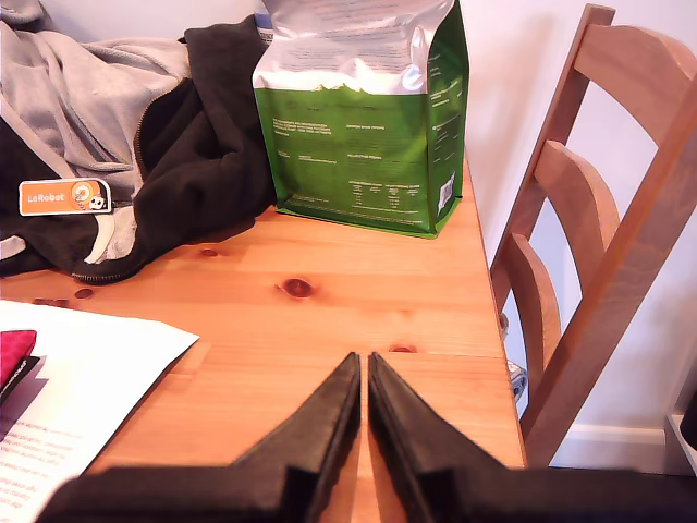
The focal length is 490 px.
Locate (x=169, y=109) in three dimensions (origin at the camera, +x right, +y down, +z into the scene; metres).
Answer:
(-0.184, -0.153, 0.489)

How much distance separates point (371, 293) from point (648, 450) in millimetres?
1036

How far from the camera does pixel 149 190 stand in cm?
43.4

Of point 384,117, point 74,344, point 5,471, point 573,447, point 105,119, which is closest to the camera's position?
point 5,471

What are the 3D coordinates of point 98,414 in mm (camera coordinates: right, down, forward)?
(-153, 89, 294)

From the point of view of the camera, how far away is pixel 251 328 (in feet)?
1.17

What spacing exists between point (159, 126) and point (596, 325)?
437 millimetres

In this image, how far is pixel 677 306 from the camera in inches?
35.23

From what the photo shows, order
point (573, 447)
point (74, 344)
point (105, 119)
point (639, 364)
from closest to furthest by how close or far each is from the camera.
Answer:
point (74, 344) → point (105, 119) → point (639, 364) → point (573, 447)

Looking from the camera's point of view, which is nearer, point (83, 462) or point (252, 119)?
point (83, 462)

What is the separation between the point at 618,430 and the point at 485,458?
119.6 centimetres

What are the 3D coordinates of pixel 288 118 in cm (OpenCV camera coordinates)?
(-6.2, -13.4, 45.2)

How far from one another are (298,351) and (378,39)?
0.26m

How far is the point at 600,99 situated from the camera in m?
0.68

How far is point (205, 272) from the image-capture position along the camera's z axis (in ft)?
1.39

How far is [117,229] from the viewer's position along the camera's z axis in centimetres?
47.4

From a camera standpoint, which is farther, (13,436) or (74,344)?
(74,344)

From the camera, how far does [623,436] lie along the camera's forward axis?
43.09 inches

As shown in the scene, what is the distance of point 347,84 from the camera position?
41.5cm

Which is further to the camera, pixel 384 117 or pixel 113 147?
pixel 113 147

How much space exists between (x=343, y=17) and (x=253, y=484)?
1.425 ft

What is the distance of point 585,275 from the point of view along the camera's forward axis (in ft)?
1.36

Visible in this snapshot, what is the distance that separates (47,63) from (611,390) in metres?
1.11
